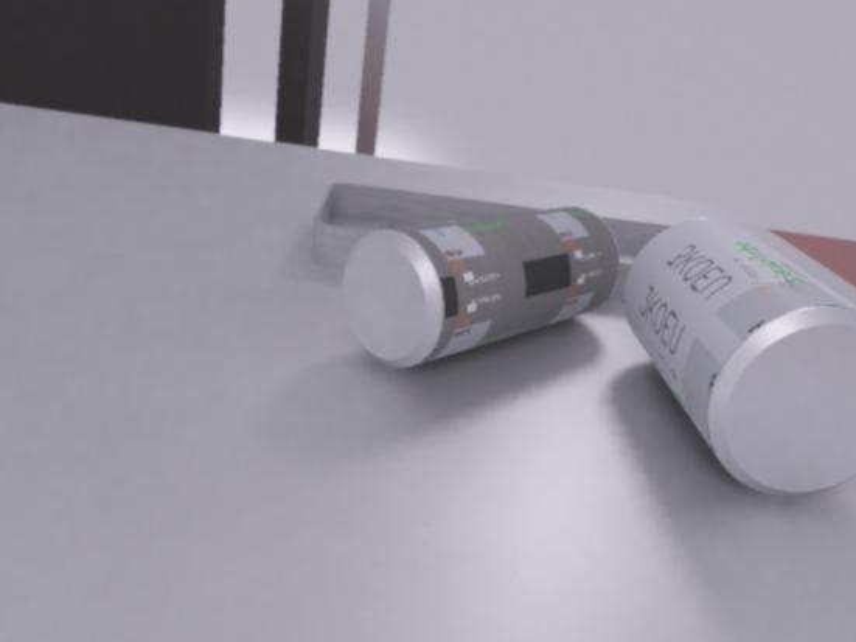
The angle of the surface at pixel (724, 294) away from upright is 46 degrees.
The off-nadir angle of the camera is 70 degrees.
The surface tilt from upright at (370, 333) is 0 degrees.
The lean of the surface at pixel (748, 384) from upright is 0 degrees.
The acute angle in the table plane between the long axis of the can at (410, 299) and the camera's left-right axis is 47 degrees.
